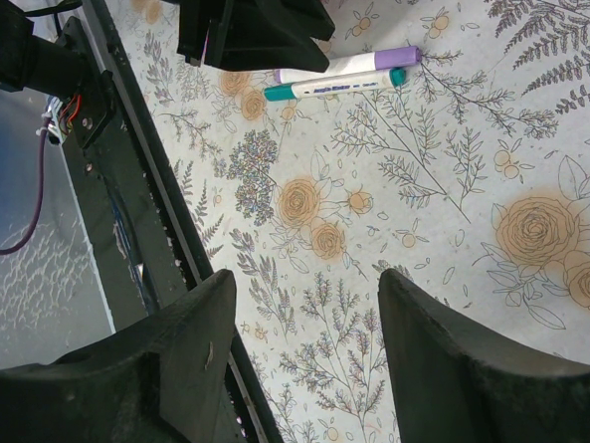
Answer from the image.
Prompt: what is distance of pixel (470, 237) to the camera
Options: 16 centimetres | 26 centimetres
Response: 26 centimetres

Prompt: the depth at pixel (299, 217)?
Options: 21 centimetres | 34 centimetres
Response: 34 centimetres

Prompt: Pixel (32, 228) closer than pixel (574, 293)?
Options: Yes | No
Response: No

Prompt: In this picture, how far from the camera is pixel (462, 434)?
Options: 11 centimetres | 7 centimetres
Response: 7 centimetres

